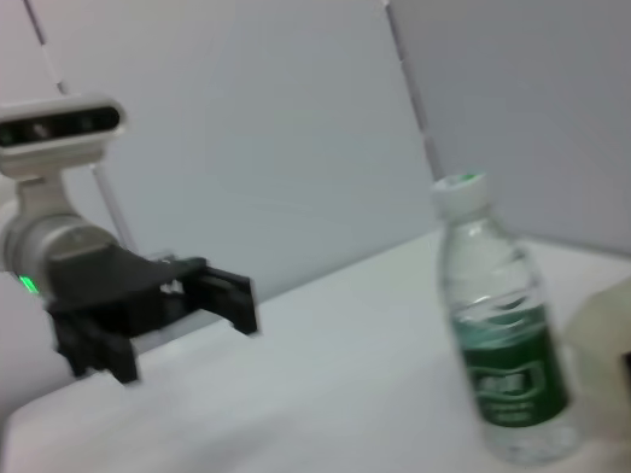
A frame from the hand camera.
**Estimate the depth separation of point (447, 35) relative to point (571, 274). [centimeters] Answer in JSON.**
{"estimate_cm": 13.1}

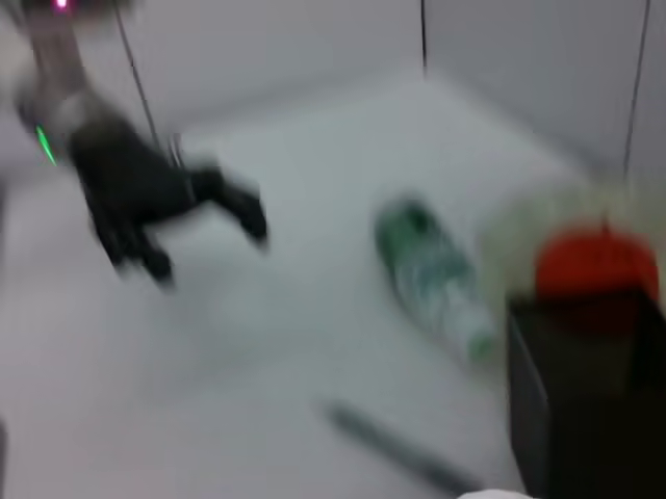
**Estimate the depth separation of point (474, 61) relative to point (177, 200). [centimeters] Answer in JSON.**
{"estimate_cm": 37.6}

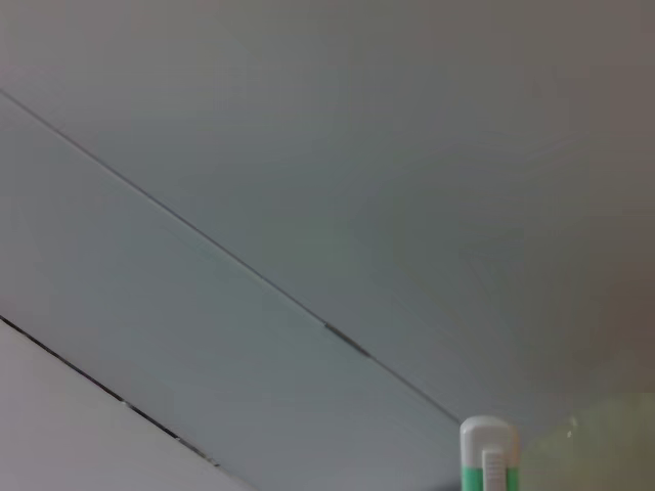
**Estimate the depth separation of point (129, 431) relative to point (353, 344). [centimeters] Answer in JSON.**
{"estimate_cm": 27.8}

